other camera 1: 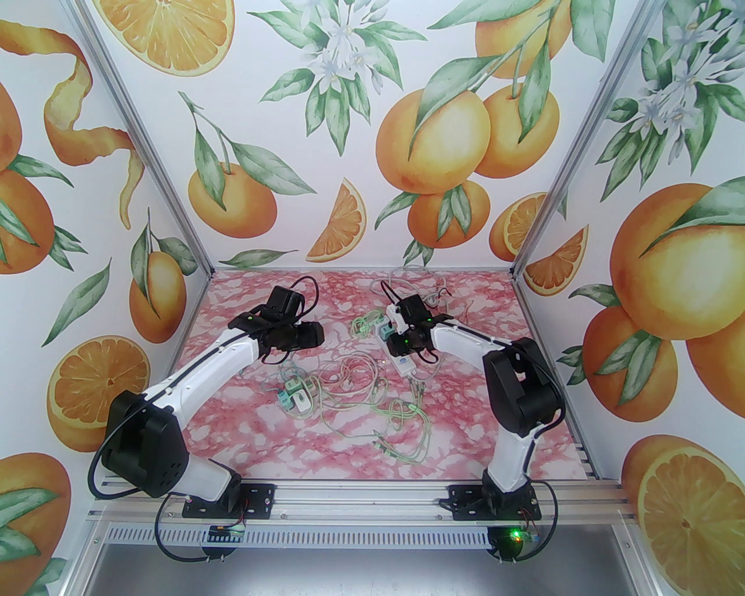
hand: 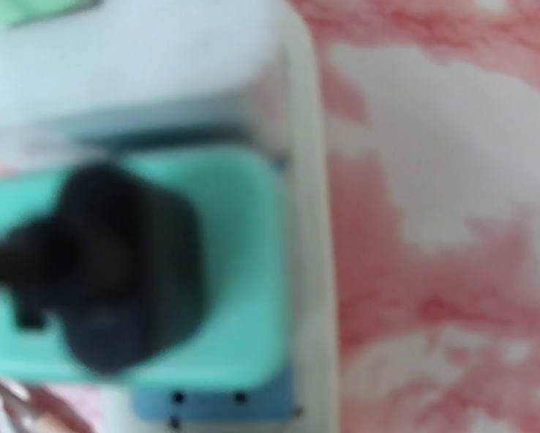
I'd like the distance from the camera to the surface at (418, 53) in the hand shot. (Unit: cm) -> 12.5
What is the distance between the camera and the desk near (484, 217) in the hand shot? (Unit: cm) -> 12.2
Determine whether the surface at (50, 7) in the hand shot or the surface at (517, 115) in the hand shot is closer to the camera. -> surface at (50, 7) in the hand shot
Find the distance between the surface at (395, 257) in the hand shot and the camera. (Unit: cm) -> 12.3
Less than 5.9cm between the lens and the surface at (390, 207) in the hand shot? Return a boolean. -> false
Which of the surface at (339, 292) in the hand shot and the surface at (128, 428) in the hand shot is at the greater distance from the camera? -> surface at (339, 292) in the hand shot
